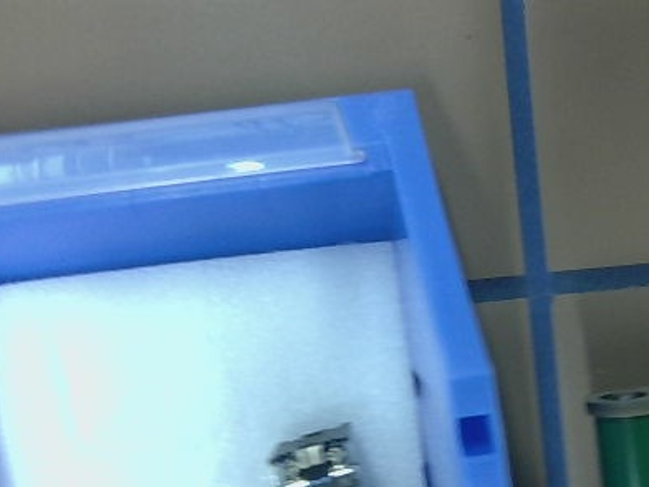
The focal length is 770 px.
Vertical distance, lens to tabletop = 33 cm.
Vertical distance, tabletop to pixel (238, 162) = 6 cm.
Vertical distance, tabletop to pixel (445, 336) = 13 cm.
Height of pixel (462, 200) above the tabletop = 0 cm.
